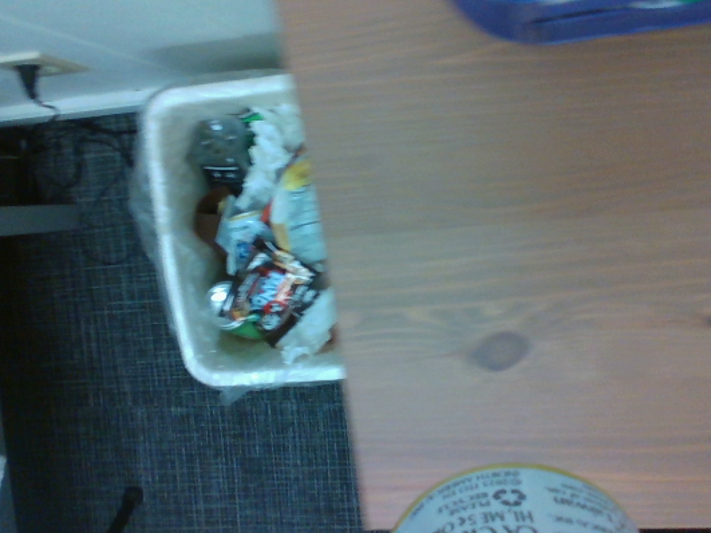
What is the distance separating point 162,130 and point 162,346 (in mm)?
576

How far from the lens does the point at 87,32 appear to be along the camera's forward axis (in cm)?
83.2

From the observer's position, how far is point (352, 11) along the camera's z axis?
441 mm

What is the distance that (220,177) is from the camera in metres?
0.95

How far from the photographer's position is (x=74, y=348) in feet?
4.58

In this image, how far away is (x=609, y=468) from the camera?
0.45 meters

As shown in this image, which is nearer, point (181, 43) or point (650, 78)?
point (650, 78)

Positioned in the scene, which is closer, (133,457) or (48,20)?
(48,20)

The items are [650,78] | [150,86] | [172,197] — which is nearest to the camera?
[650,78]

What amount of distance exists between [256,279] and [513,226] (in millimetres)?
514

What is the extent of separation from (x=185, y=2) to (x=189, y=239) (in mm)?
272

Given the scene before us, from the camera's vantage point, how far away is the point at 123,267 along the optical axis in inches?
53.48

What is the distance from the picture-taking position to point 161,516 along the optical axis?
1.40 m

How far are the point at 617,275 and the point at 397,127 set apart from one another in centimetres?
14.3

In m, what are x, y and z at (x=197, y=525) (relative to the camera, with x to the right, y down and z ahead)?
(-0.268, 0.439, 1.391)

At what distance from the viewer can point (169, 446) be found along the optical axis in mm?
1382

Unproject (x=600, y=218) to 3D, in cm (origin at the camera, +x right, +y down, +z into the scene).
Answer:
(13.0, -2.5, 43.4)
